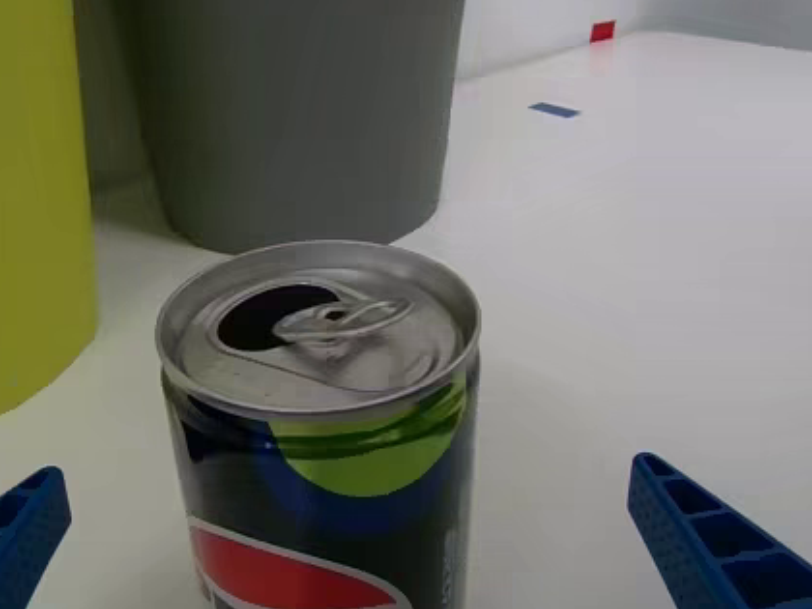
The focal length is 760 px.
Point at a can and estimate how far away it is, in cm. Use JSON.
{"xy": [323, 441], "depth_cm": 10.4}
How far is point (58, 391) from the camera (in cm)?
28.4
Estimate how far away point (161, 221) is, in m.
0.42
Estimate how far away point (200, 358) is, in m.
0.12
